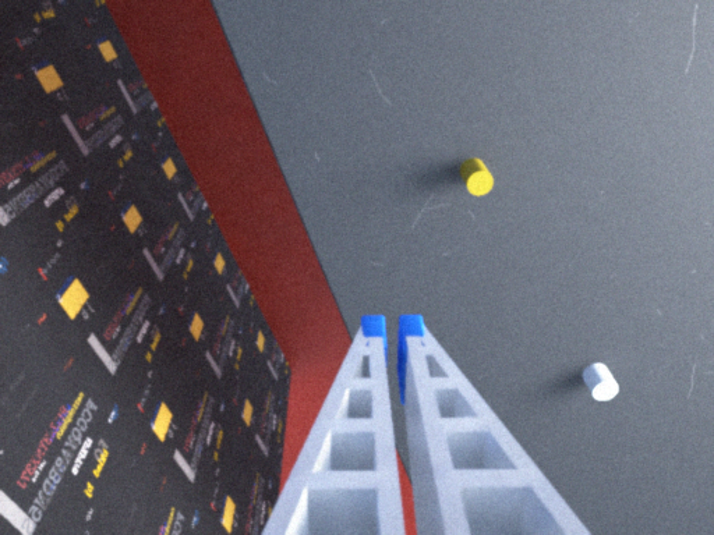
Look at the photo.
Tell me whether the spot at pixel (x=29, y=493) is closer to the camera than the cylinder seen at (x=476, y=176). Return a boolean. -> false
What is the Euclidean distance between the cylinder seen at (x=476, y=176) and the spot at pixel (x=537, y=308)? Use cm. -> My estimate is 15 cm.
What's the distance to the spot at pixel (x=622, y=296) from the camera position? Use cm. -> The camera is 46 cm from the spot at pixel (x=622, y=296).
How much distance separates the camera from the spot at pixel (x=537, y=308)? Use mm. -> 468 mm.
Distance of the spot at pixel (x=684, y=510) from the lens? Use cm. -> Somewhere near 62 cm.
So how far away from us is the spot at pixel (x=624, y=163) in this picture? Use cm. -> Estimated at 40 cm.
